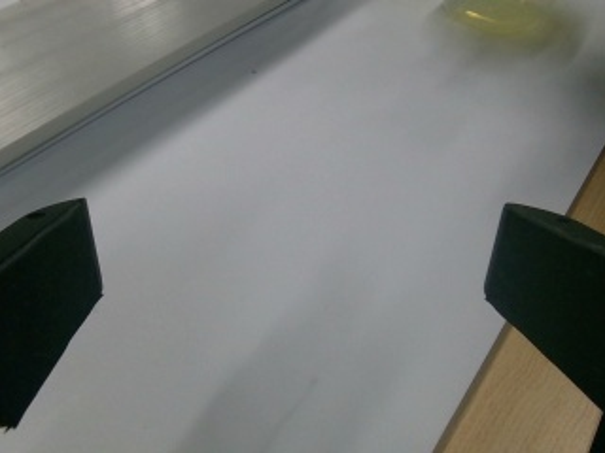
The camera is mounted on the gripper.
The camera is separated from point (197, 102) by 25.4 cm.
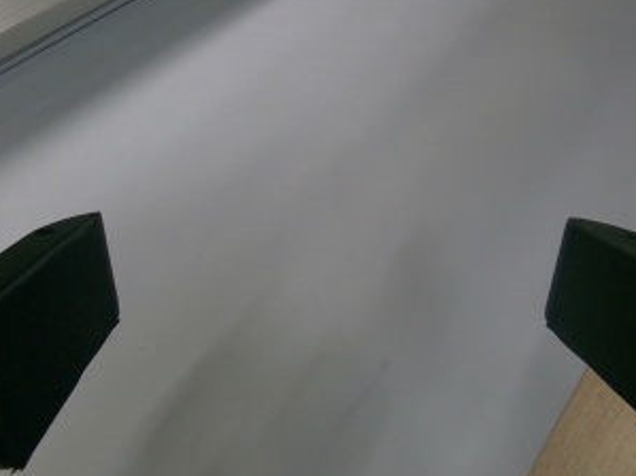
The camera is separated from point (235, 228) by 15.6 cm.
